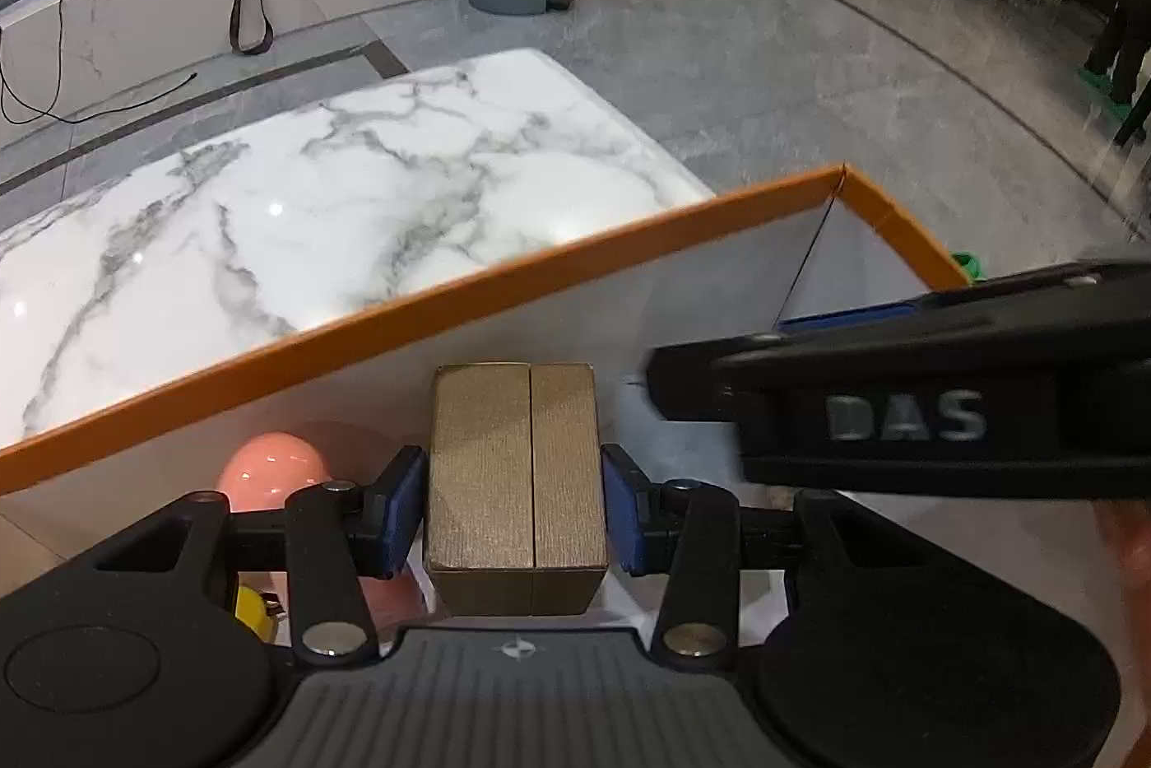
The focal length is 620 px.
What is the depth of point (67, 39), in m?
1.04
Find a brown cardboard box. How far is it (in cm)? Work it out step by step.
Position in the image: (516, 516)
Opposite edges: (429, 489), (601, 489)
Apparent size = 601 − 429 = 172 px
True size ≈ 3.9 cm
Distance = focal length × true size / apparent size = 620 × 3.9 / 172 = 14.1 cm
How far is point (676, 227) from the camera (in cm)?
17.0
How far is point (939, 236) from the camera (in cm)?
95.9
